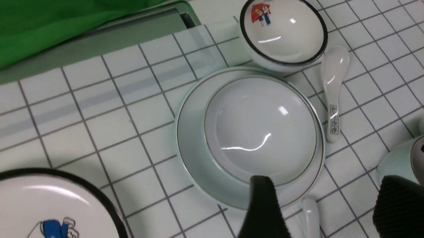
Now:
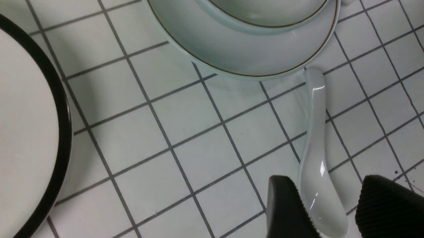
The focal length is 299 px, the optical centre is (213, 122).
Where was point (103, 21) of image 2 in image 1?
[152, 172]
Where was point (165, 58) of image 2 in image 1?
[194, 198]
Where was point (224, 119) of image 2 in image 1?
out of view
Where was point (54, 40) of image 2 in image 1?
[119, 188]
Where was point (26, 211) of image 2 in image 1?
out of view
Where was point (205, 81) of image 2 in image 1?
[224, 212]
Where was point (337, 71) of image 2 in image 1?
[328, 198]
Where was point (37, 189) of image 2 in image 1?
out of view
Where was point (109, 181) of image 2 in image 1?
out of view
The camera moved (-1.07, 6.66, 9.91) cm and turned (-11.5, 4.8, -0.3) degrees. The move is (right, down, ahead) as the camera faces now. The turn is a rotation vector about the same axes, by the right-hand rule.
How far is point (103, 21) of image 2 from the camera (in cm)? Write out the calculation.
In image 1: (152, 172)
Lens distortion: small
Without the rotation = (152, 172) rotated by (11.5, -4.8, 0.3) degrees = (126, 112)
Disparity in y = 112 - 21 = 91 px
Pixels from centre = 112 - 122 = -10 px
Depth = (focal length · move down - pixels from centre · move ahead) / disparity = (299 · 6.66 - (-10) · 9.91) / 91 = (1991.34 - (-99.1)) / 91 = 2090.44 / 91 = 23.0 cm
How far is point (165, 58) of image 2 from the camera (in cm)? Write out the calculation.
In image 1: (194, 198)
Lens distortion: small
Without the rotation = (194, 198) rotated by (11.5, -4.8, 0.3) degrees = (169, 137)
Disparity in y = 137 - 58 = 79 px
Pixels from centre = 137 - 122 = 15 px
Depth = (focal length · move down - pixels from centre · move ahead) / disparity = (299 · 6.66 - 15 · 9.91) / 79 = (1991.34 - 148.65) / 79 = 1842.69 / 79 = 23.3 cm
